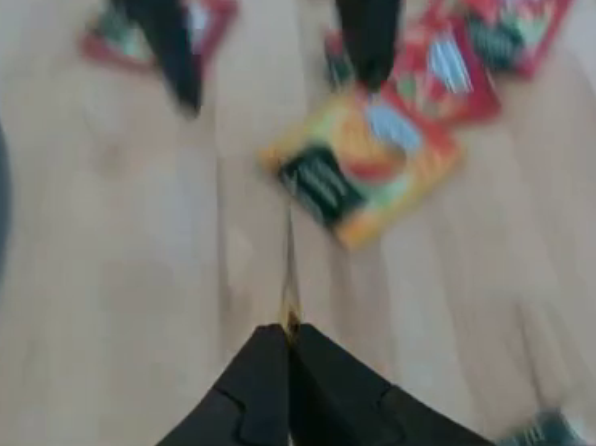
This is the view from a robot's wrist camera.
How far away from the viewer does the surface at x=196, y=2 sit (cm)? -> It's roughly 30.6 cm from the lens.
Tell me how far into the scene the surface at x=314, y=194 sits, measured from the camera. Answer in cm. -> Depth: 23.9 cm.
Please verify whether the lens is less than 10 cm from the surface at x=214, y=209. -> nope
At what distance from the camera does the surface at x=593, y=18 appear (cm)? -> Around 30.3 cm.
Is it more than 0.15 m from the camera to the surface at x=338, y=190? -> yep
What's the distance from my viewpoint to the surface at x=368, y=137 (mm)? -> Approximately 251 mm.
